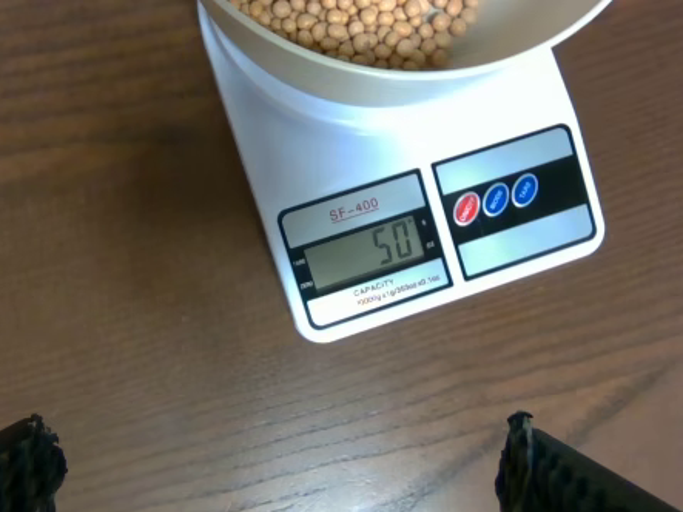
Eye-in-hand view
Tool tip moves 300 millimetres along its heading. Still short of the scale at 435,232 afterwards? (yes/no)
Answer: No.
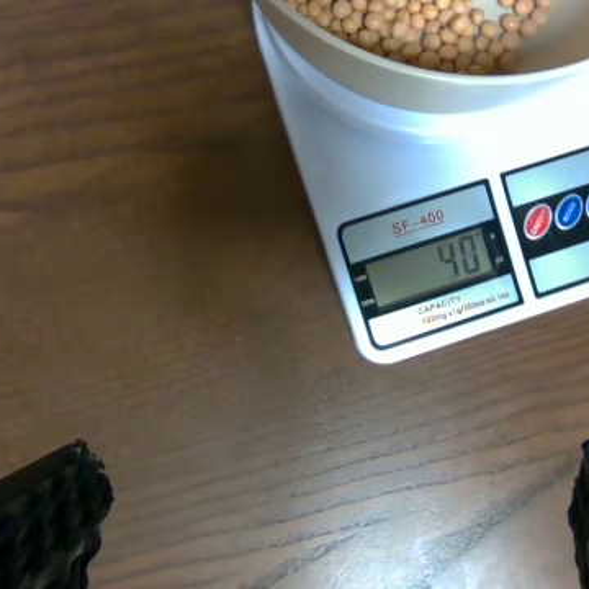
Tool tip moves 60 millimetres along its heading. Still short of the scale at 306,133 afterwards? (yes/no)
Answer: Yes.
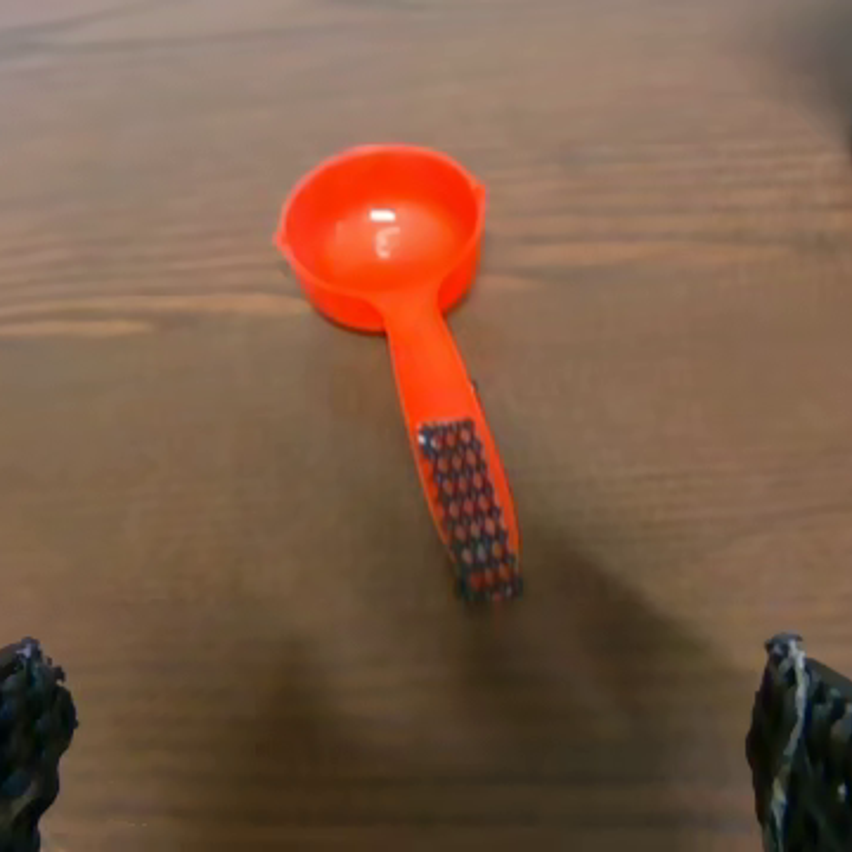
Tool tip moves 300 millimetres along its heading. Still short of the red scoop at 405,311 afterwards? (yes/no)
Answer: No.
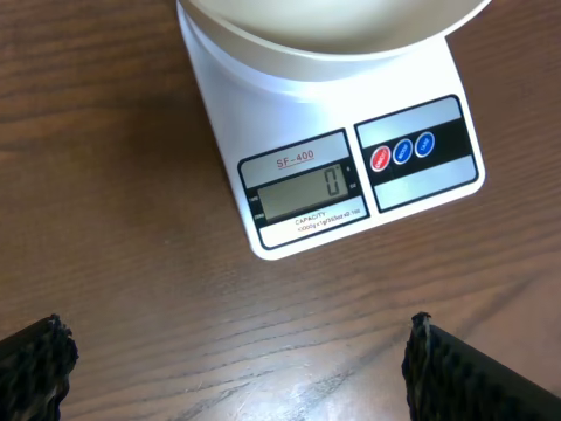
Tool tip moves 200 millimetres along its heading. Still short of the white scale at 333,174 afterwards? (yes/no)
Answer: No.
